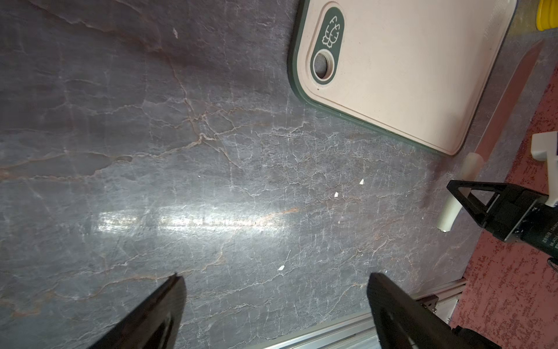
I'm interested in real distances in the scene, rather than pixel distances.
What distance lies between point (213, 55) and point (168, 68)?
3.6 cm

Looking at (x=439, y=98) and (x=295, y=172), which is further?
(x=439, y=98)

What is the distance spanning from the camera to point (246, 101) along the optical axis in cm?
18.2

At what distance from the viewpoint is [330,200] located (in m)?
0.265

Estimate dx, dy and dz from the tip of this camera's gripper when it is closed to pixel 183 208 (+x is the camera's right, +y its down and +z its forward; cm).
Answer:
(-8.7, -2.0, 8.5)

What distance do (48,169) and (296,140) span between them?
0.199 m

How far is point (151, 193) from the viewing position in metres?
0.165

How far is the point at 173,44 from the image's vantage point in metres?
0.146

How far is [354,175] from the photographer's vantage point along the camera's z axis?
27.4cm

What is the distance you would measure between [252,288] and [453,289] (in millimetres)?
715

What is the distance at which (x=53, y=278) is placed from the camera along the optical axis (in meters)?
0.149

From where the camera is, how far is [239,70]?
172mm

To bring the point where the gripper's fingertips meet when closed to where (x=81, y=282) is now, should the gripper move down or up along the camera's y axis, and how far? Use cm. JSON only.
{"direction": "down", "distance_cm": 3.3}

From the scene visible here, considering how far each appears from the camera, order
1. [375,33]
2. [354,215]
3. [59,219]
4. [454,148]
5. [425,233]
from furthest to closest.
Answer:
[425,233] > [454,148] > [354,215] > [375,33] > [59,219]

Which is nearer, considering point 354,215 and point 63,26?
point 63,26

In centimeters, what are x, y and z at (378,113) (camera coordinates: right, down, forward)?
(13.1, -7.2, 25.3)

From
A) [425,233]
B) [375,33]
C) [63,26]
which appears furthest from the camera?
[425,233]

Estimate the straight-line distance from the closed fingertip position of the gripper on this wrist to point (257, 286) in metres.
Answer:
0.173

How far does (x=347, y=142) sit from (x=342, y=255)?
0.552ft

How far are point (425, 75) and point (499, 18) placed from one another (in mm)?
217

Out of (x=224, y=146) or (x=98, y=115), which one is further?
(x=224, y=146)

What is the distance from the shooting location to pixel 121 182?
6.06 inches

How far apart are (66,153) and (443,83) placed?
17.72 inches

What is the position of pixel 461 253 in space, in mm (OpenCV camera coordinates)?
(537, 220, 565)

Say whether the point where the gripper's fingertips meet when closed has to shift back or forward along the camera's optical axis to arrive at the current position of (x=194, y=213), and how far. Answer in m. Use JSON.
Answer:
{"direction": "forward", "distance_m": 0.091}

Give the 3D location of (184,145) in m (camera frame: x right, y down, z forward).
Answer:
(-0.079, -0.022, 0.167)

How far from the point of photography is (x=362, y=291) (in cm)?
36.4
